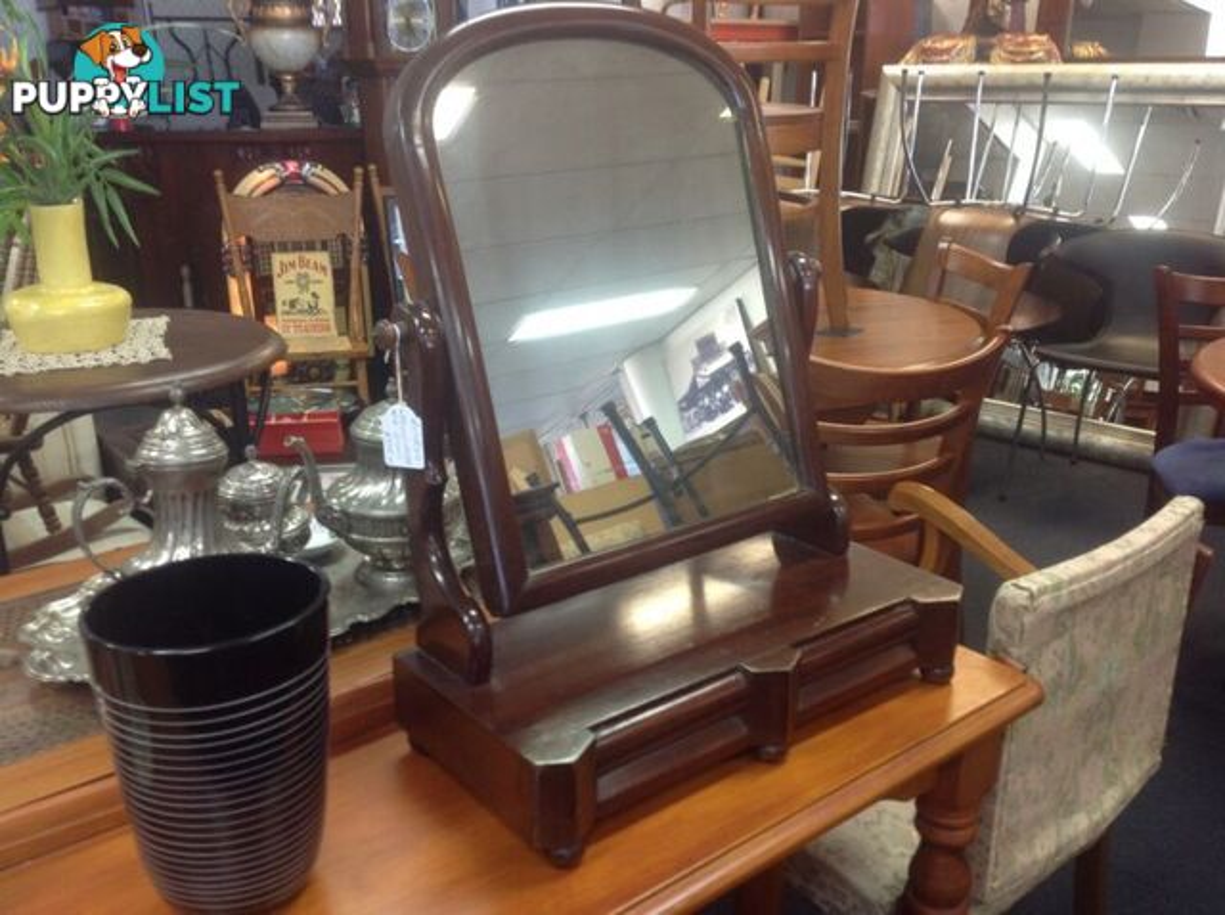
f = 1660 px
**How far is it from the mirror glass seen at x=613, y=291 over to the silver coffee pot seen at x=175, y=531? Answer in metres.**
The distance from the mirror glass seen at x=613, y=291 to the silver coffee pot seen at x=175, y=531 is 0.52 meters.

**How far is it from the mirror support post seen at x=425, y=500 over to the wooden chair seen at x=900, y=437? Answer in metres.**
The distance from the mirror support post seen at x=425, y=500 to the wooden chair seen at x=900, y=437 is 1.30 meters.

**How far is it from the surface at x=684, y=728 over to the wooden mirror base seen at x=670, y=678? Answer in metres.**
The distance from the surface at x=684, y=728 to the wooden mirror base seen at x=670, y=678 is 0.05 meters.

